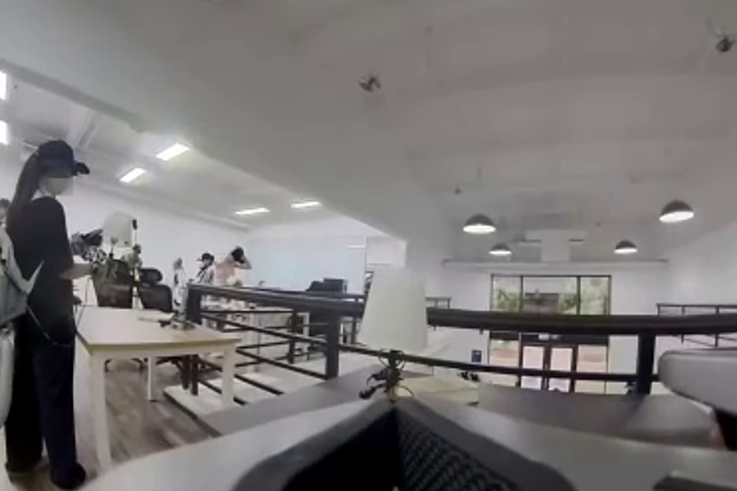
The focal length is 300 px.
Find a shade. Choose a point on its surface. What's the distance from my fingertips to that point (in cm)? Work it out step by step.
Where the fingertips would meet: pixel (402, 392), depth ≈ 11.0 cm
Shade: pixel (395, 323), depth ≈ 61.9 cm
Forward = object depth − fingertip depth = 61.9 − 11.0 = 50.9 cm
Right of the fingertips ≈ 2.0 cm
Down from the fingertips ≈ 9.1 cm
Total distance = √(forward² + right² + down²) = √(50.9² + 2.0² + 9.1²) = 51.7 cm
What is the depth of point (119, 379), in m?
2.222
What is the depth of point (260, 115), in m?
2.544
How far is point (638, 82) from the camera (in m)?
2.481
